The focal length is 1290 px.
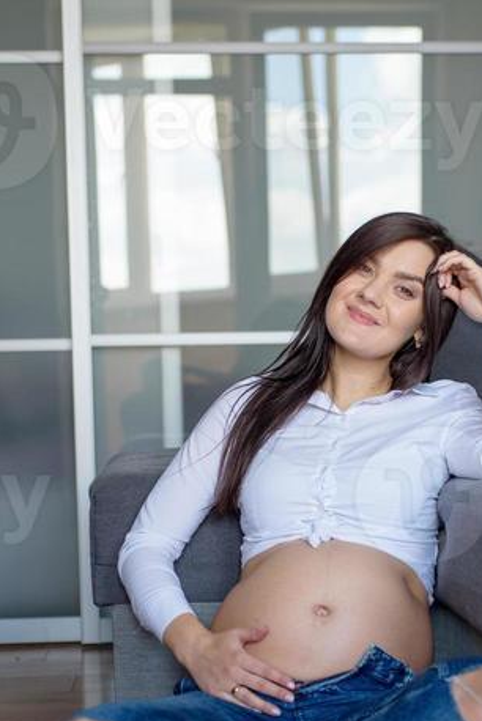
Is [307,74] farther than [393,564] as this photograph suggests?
Yes

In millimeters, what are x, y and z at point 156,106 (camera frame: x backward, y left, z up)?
(-3342, 209, 628)

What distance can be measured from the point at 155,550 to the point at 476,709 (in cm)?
59

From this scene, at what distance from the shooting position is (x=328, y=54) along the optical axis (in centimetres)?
333

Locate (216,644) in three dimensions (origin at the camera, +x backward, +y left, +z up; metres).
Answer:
(-1.61, 0.03, -0.36)

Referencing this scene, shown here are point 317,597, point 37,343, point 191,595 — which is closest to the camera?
point 317,597

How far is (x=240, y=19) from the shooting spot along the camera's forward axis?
3.34 m

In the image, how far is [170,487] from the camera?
1925mm

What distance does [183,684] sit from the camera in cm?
172

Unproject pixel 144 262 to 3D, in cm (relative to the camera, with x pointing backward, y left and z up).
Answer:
(-333, 24, 24)

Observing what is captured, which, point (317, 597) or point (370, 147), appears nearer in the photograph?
point (317, 597)

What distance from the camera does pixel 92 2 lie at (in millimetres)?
3347

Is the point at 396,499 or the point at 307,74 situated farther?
the point at 307,74

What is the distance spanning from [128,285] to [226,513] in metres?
1.42

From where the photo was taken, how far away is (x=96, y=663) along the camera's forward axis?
2996 millimetres

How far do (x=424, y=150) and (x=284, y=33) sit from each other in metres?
0.45

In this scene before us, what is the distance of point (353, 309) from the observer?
72.8 inches

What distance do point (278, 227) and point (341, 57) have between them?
1.47 feet

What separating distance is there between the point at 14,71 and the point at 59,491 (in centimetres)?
104

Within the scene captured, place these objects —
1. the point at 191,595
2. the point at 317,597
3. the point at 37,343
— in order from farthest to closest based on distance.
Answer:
1. the point at 37,343
2. the point at 191,595
3. the point at 317,597

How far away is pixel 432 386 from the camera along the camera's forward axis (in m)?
1.97

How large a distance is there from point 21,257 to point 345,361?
158cm

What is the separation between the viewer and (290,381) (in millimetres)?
1930
